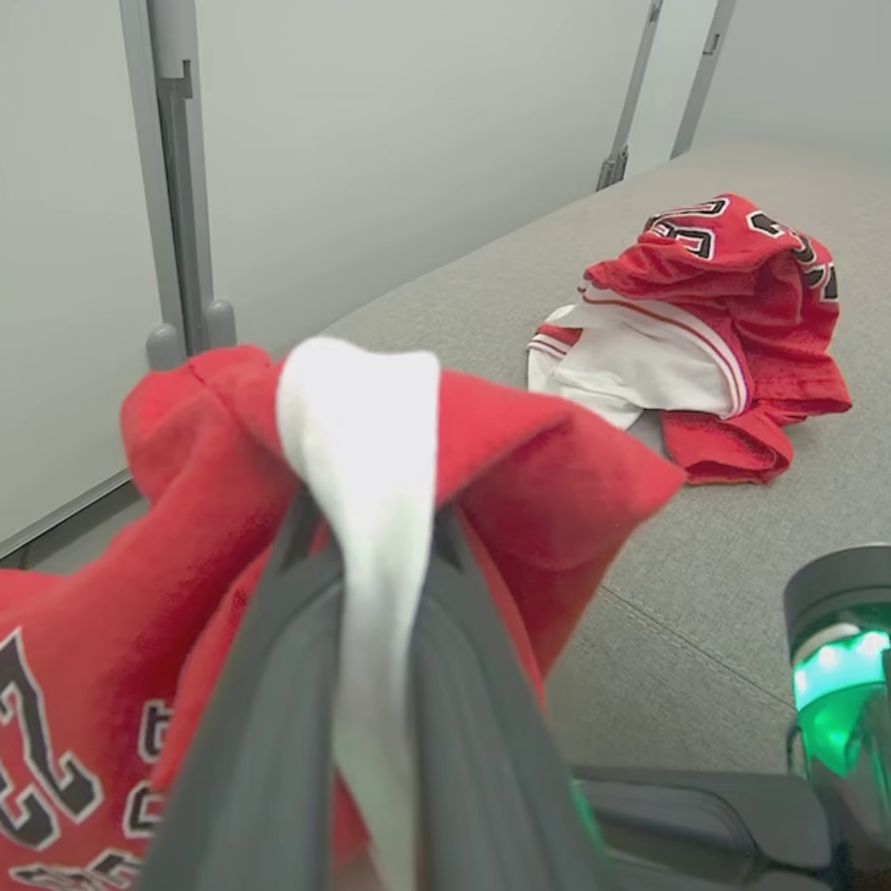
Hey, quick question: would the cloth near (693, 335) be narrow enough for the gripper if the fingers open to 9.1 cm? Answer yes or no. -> No.
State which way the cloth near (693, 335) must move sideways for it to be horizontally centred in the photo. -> left
